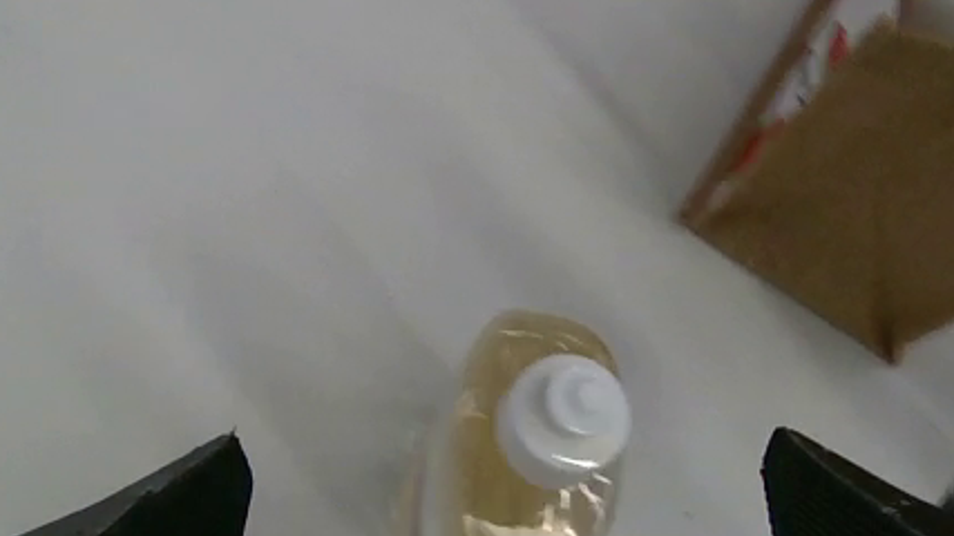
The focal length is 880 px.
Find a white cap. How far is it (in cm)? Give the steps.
Pixel: (564, 418)
Opposite edges: (503, 455), (619, 383)
Apparent size = √((619 - 503)² + (455 - 383)²) = 137 px
Physical size ≈ 3.3 cm
Depth = focal length × physical size / apparent size = 880 × 3.3 / 137 = 21.2 cm
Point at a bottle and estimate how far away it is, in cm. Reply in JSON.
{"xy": [510, 487], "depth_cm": 22.5}
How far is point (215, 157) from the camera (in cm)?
40.6
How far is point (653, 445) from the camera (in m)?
0.412
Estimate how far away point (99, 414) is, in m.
0.356
